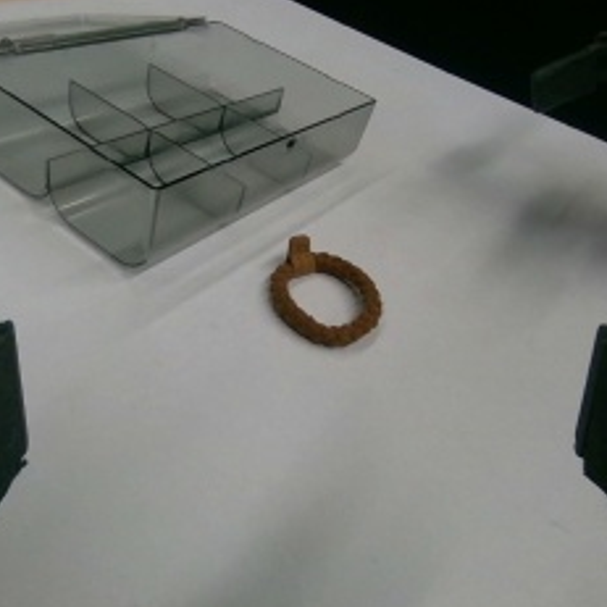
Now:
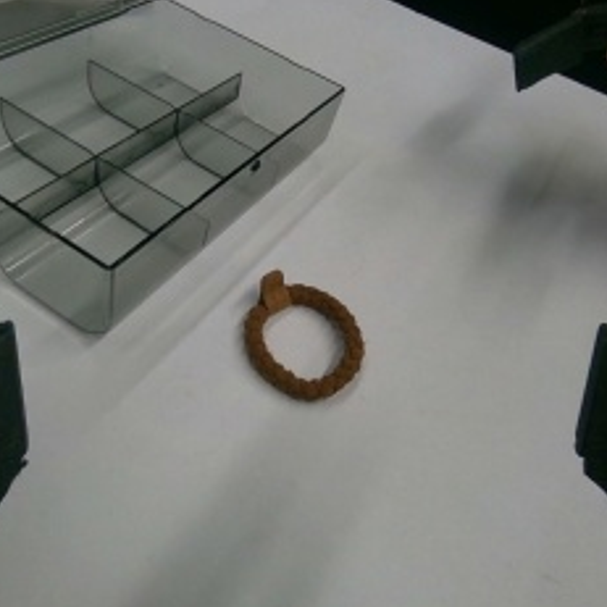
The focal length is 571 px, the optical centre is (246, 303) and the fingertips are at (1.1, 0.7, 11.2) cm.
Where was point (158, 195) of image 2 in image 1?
[199, 160]
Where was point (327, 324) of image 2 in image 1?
[348, 289]
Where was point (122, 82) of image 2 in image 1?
[177, 84]
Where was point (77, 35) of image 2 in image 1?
[143, 40]
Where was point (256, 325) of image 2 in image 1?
[282, 277]
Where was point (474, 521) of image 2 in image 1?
[483, 467]
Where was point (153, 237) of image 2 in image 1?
[198, 174]
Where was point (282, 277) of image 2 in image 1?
[308, 242]
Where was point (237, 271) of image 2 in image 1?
[268, 240]
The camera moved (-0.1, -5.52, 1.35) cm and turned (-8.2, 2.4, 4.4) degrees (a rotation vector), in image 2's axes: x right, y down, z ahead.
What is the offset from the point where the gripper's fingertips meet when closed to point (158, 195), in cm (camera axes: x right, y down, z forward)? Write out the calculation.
In image 1: (199, 160)
Lens distortion: small
Corrected for the turn = (199, 160) rotated by (8.2, -2.4, -4.4) degrees = (157, 74)
Shift in y = 74 - 195 = -121 px
Pixels from centre = 74 - 303 = -229 px
Depth = (focal length * move down - pixels from centre * move ahead) / shift = (571 * (-5.52) - (-229) * 1.35) / (-121) = (-3151.92 - (-309.15)) / (-121) = -2842.77 / (-121) = 23.5 cm
Right of the camera = (x - centre x) * depth / focal length = (158 - 246) * 23.5 / 571 = -3.6 cm
Down from the camera = (y - centre y) * depth / focal length = (195 - 303) * 23.5 / 571 = -4.4 cm
From the fingertips = (right, down, depth) - fingertips = (-3.6, -4.4, 23.5) - (1.1, 0.7, 11.2) = (-4.7, -5.1, 12.3) cm
Between the fingers? no
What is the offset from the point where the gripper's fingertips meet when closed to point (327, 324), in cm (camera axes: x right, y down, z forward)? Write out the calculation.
In image 1: (348, 289)
Lens distortion: small
Corrected for the turn = (348, 289) rotated by (8.2, -2.4, -4.4) degrees = (320, 200)
Shift in y = 200 - 324 = -124 px
Pixels from centre = 200 - 303 = -103 px
Depth = (focal length * move down - pixels from centre * move ahead) / shift = (571 * (-5.52) - (-103) * 1.35) / (-124) = (-3151.92 - (-139.05)) / (-124) = -3012.87 / (-124) = 24.3 cm
Right of the camera = (x - centre x) * depth / focal length = (327 - 246) * 24.3 / 571 = 3.4 cm
Down from the camera = (y - centre y) * depth / focal length = (324 - 303) * 24.3 / 571 = 0.9 cm
From the fingertips = (right, down, depth) - fingertips = (3.4, 0.9, 24.3) - (1.1, 0.7, 11.2) = (2.3, 0.2, 13.1) cm
Between the fingers? no
